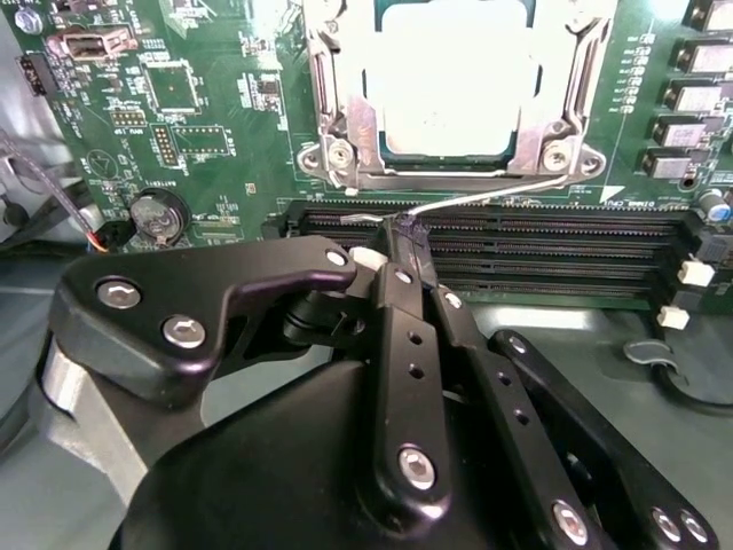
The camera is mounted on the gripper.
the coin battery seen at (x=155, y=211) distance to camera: 17.9 cm
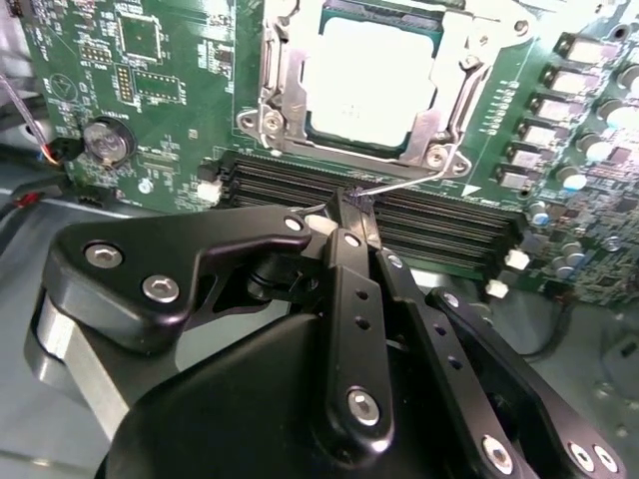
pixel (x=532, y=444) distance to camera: 8.3 cm
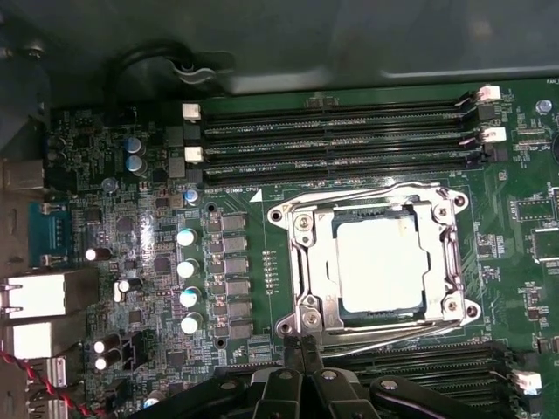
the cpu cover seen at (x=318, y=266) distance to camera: 16.6 cm
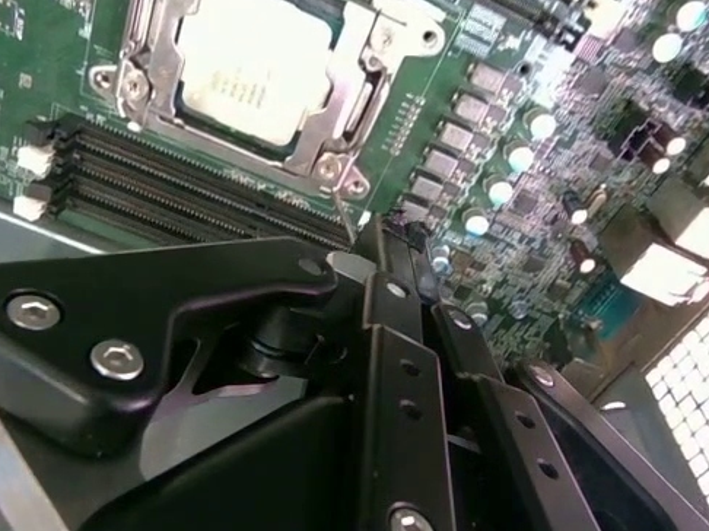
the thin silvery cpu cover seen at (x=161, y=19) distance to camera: 17.8 cm
